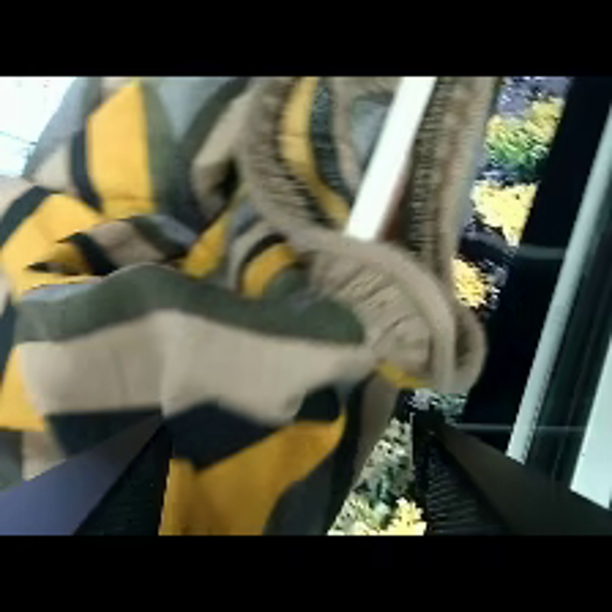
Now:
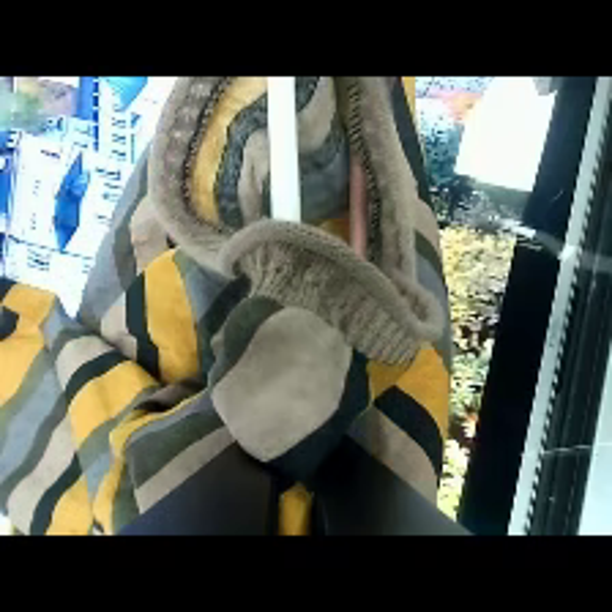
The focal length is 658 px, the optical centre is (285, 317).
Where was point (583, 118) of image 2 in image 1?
out of view
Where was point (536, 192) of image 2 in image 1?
[557, 160]
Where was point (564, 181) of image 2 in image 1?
[586, 153]
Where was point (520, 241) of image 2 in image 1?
[534, 213]
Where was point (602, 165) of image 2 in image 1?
out of view
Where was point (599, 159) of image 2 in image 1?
out of view
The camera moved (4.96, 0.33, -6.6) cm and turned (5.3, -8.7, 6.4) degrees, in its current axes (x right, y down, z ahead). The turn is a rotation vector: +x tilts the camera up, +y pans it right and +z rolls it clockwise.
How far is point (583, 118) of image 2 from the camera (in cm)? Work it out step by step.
In image 1: out of view, so can't triangulate
Depth ≈ 48.0 cm
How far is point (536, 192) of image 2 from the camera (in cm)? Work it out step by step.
In image 1: (557, 160)
Lens distortion: small
Corrected for the turn = (557, 160) rotated by (-5.3, 8.7, -6.4) degrees = (658, 177)
Disparity in x = 658 − 536 = 122 px
Pixels from centre = 658 − 285 = 373 px
Depth = (focal length × move right − pixels from centre × move ahead) ÷ disparity = (658 × 4.96 − 373 × (-6.6)) ÷ 122 = (3263.68 − (-2461.8)) ÷ 122 = 5725.48 ÷ 122 = 46.9 cm
